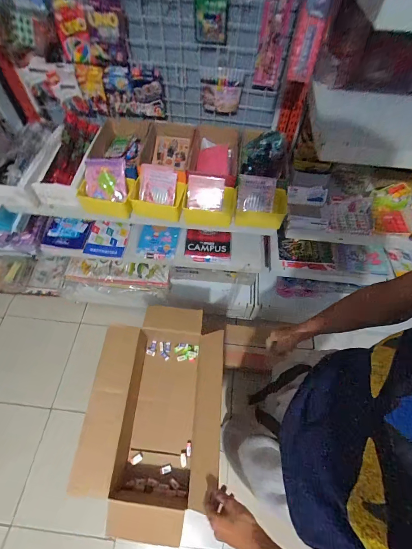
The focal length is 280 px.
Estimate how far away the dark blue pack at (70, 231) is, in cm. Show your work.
Endpoints: (45, 230), (88, 236)
True size ≈ 17.1 cm
Size in pixels = √((88 - 45)² + (236 - 230)²) = 43 px
Depth = focal length × true size / size in pixels = 280 × 17.1 / 43 = 111.3 cm
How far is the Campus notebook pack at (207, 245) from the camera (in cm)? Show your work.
Endpoints: (184, 245), (231, 245)
True size ≈ 18.3 cm
Size in pixels = 231 - 184 = 47 px
Depth = focal length × true size / size in pixels = 280 × 18.3 / 47 = 109.0 cm
